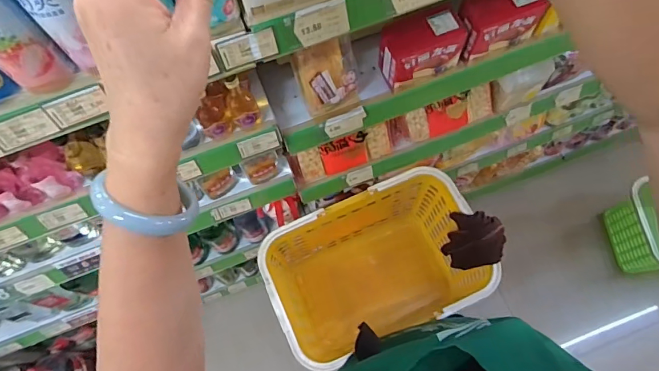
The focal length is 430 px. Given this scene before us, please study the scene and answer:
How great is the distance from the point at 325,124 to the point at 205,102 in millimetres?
188

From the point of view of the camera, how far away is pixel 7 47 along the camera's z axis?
0.369 metres

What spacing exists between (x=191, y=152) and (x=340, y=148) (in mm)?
321

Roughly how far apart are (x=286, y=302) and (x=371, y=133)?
482mm

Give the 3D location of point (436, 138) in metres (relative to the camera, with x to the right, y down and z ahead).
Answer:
(0.225, -0.096, 0.914)

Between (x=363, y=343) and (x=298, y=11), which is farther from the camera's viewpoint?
(x=363, y=343)

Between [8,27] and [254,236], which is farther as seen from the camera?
[254,236]

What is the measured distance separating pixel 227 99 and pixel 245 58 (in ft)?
0.410

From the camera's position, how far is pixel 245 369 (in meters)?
1.412

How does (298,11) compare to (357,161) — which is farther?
(357,161)

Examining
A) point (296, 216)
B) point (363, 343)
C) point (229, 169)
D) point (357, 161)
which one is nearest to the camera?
point (363, 343)

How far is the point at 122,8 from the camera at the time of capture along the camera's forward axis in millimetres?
216

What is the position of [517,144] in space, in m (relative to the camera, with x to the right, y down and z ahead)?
(0.513, -0.111, 1.189)

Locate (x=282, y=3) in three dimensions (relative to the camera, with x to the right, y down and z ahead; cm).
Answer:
(-4.8, -18.6, 45.1)

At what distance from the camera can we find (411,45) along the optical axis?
0.627 metres

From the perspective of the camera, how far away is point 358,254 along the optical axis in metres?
1.096

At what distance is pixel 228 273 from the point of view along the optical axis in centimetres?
135.0

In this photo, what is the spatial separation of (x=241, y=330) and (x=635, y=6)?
1.408m

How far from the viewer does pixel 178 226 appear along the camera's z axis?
28.6 centimetres

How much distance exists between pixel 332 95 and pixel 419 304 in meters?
0.661

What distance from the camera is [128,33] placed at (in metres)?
0.219

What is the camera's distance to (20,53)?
0.379m

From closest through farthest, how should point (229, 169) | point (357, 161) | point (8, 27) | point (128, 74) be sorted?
point (128, 74) → point (8, 27) → point (229, 169) → point (357, 161)
